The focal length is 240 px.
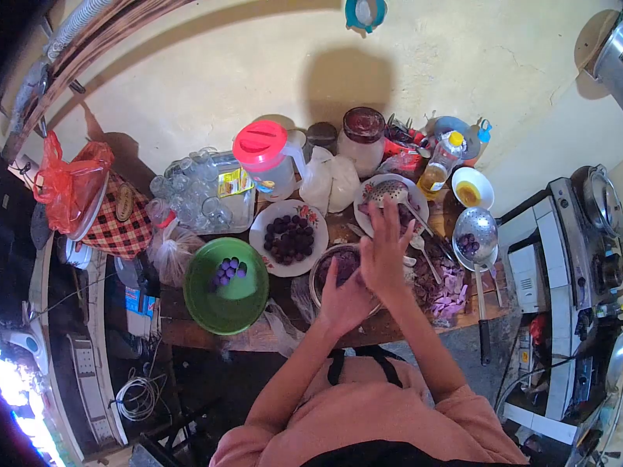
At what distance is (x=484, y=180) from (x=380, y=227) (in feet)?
1.75

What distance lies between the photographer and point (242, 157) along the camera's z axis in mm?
512

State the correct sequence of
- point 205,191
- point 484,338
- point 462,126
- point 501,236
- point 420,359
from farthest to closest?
1. point 501,236
2. point 205,191
3. point 462,126
4. point 484,338
5. point 420,359

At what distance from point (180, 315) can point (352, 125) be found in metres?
0.70

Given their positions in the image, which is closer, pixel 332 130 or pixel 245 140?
pixel 245 140

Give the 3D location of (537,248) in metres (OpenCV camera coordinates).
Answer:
(1.357, 0.094, 0.965)

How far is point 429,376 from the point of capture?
1.056ft

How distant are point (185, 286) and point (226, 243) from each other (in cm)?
16.6

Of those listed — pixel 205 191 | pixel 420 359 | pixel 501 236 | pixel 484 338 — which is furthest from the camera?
pixel 501 236

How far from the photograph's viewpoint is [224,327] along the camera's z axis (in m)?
0.55

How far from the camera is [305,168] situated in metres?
0.55

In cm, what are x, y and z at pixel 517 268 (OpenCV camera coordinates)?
(141.3, 24.6, 118.8)

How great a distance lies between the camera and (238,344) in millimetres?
570

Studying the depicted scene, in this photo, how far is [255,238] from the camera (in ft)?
2.12

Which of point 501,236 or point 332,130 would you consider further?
point 501,236

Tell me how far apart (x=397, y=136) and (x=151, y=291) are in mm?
922

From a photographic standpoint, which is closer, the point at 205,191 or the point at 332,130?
the point at 332,130

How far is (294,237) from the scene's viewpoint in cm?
63.6

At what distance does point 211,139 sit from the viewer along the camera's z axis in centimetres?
68.1

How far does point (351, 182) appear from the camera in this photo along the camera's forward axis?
23.71 inches

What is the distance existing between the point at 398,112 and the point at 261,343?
730mm

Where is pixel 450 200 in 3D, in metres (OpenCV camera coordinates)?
(0.424, -0.102, 0.645)

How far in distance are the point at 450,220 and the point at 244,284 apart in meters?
0.62
